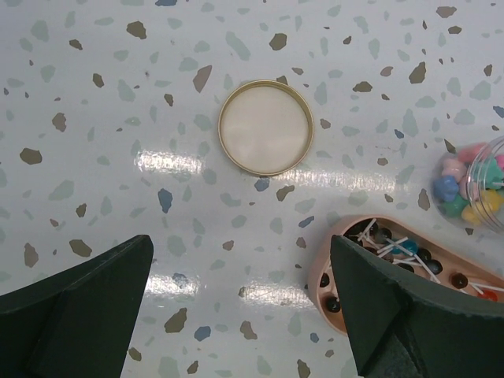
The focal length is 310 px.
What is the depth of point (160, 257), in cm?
27.3
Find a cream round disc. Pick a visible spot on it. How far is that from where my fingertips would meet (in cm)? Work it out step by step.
Where the fingertips would meet: at (240, 242), depth ≈ 14.8 cm
Cream round disc: at (264, 130), depth ≈ 28.3 cm
Forward = object depth − fingertip depth = 28.3 − 14.8 = 13.5 cm
Right of the fingertips ≈ 1.5 cm
Down from the fingertips ≈ -8.1 cm
Straight-line distance = √(forward² + right² + down²) = √(13.5² + 1.5² + (-8.1)²) = 15.8 cm
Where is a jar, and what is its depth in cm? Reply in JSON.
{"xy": [468, 184], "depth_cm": 25.3}
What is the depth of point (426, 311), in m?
0.067
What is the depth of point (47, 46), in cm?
27.3
